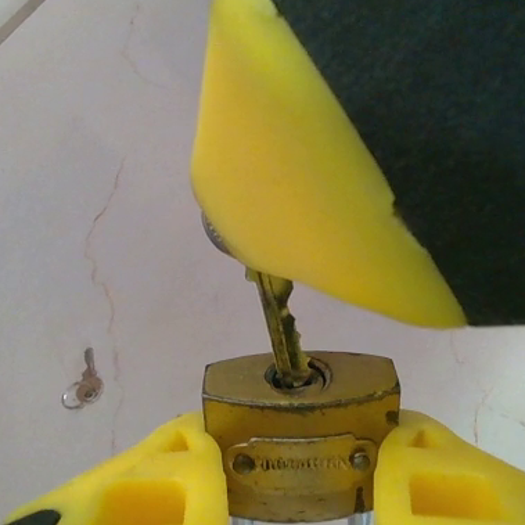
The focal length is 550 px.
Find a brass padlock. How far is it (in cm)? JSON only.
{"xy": [298, 448], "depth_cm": 8.1}
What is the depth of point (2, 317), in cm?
31.7
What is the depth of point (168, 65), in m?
0.394
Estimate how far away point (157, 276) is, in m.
0.302
